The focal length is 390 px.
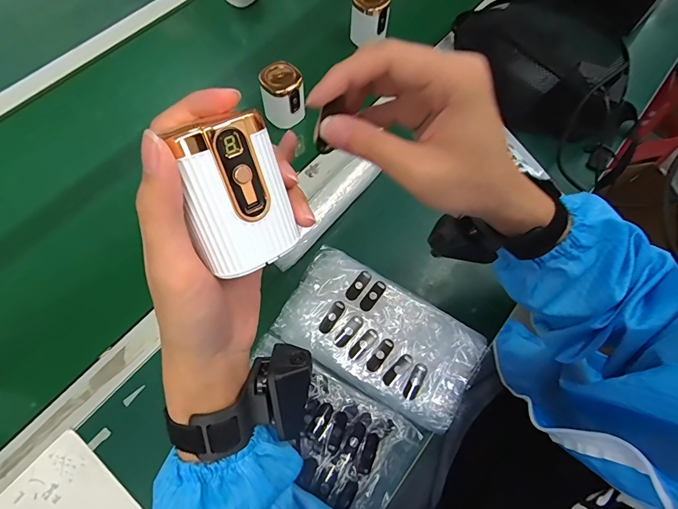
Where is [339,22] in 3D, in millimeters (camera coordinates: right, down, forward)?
(2, -486, 817)

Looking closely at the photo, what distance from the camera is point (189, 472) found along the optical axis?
24.4 centimetres

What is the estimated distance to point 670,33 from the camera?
2.492ft

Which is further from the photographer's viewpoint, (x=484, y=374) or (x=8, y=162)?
(x=8, y=162)

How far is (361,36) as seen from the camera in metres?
0.665

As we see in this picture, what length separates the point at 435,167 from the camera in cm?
22.7

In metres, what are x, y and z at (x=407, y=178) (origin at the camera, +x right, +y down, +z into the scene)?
(0.041, -0.045, 0.233)

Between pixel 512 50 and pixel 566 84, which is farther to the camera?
pixel 512 50

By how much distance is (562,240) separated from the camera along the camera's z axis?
0.292 m

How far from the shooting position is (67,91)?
0.686 metres

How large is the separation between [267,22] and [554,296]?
0.726 meters

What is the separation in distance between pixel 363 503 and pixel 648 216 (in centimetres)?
140.7

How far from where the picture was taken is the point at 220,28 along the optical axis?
0.744m

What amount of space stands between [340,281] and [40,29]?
2.717 feet

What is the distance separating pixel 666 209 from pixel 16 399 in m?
1.731

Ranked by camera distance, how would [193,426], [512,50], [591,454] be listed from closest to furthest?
1. [193,426]
2. [591,454]
3. [512,50]

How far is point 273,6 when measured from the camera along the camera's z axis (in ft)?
3.372

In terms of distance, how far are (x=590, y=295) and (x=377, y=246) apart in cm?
24.7

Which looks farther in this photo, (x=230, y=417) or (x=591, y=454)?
(x=591, y=454)

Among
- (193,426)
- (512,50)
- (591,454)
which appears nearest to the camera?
(193,426)

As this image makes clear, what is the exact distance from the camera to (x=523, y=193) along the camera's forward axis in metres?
0.254

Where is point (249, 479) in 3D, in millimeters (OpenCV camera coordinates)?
(-58, 145, 250)

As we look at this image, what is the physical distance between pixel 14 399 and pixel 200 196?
76.8 cm
